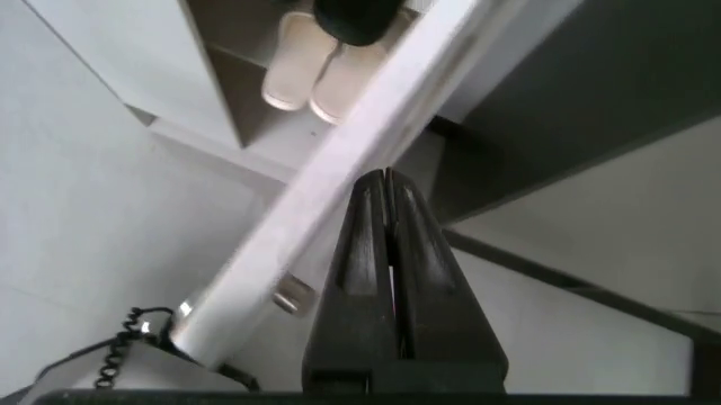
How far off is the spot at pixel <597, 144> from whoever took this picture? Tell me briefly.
The spot at pixel <597, 144> sits 0.402 meters from the camera.
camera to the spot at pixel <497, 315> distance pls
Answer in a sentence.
Looking through the camera, the spot at pixel <497, 315> is about 0.998 meters away.
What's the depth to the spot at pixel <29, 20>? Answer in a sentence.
In camera coordinates, the spot at pixel <29, 20> has a depth of 0.896 meters.
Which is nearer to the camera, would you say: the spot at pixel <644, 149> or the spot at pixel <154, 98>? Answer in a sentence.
When the spot at pixel <644, 149> and the spot at pixel <154, 98> are compared by distance to the camera, the closer is the spot at pixel <644, 149>.
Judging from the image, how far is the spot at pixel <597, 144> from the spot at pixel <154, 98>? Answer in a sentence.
In the real scene, the spot at pixel <597, 144> and the spot at pixel <154, 98> are separated by 0.728 meters, point to point.
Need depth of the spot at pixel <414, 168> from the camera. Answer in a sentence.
The spot at pixel <414, 168> is at a depth of 1.048 meters.
